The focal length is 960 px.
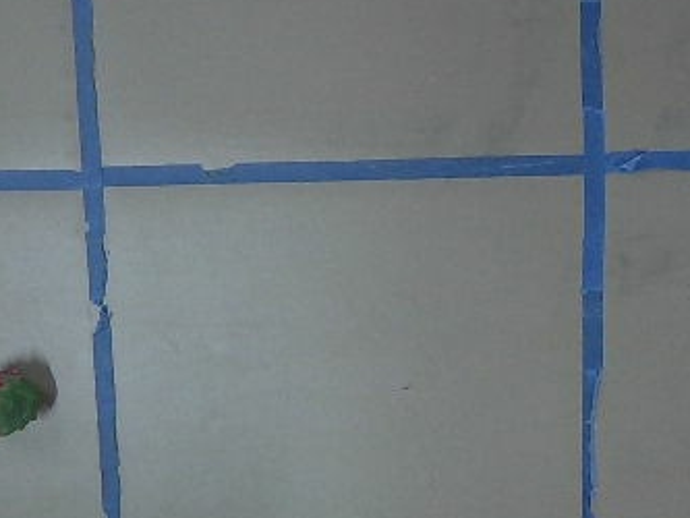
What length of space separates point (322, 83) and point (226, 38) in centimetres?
5.0

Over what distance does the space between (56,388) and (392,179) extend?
0.652 ft

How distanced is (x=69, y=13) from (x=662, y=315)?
12.54 inches

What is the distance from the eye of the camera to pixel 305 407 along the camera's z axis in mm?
483

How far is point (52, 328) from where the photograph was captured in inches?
19.37

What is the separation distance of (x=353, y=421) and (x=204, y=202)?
5.14 inches

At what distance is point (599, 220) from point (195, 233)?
0.642 feet

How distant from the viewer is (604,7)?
17.22 inches

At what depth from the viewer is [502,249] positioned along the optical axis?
1.507 ft

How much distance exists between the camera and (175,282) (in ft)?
1.579

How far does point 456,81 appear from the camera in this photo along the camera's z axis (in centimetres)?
45.0

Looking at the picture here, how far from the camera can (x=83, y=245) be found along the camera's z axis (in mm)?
484

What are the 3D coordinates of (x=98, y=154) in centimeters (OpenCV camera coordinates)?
(-11.9, -5.1, 47.6)

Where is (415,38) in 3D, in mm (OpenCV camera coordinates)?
(33, -104, 450)

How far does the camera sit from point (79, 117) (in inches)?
18.69

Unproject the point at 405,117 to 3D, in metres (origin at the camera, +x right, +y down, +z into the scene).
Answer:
(0.029, -0.068, 0.456)

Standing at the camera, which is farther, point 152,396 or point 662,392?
point 152,396

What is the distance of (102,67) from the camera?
0.470 m

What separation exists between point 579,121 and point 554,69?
27mm
